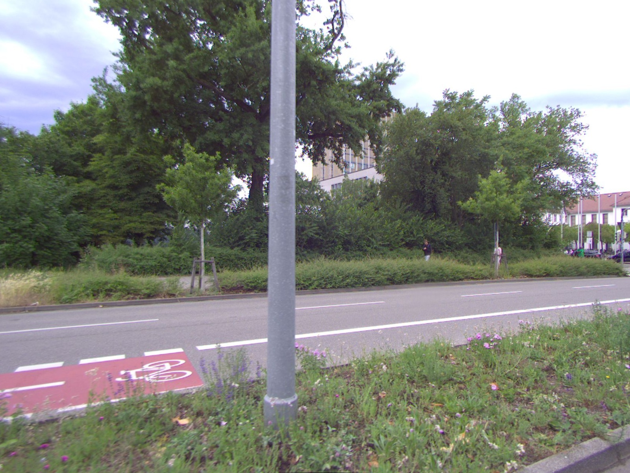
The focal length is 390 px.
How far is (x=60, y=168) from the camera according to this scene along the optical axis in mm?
26944

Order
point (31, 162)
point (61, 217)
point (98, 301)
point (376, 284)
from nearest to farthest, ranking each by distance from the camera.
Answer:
1. point (98, 301)
2. point (376, 284)
3. point (61, 217)
4. point (31, 162)

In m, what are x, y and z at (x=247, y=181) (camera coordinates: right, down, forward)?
(-4.83, -3.86, 28.30)

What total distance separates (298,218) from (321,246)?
200cm

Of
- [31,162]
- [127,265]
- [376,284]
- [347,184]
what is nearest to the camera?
[376,284]

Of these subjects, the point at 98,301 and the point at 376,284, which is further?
the point at 376,284

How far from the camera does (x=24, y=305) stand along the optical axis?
987cm

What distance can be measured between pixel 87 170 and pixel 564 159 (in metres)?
39.2

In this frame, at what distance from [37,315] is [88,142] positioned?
22.7 metres

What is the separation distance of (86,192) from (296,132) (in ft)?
88.4

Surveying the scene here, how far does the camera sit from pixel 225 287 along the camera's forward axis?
1270cm

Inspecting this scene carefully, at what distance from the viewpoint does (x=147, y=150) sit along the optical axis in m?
29.6

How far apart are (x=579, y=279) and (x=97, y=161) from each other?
28.8 metres

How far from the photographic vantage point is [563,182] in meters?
38.0

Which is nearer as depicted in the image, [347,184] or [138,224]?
[138,224]

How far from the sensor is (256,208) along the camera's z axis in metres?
23.0

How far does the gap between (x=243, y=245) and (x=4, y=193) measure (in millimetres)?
10170

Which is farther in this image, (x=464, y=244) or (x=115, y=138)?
(x=464, y=244)

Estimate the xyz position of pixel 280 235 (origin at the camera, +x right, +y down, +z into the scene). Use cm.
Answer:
(-24, -1, 274)

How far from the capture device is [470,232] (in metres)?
28.2

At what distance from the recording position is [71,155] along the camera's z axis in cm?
2704

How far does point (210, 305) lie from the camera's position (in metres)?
10.2

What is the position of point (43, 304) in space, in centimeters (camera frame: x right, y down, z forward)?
(-691, 166, 1004)
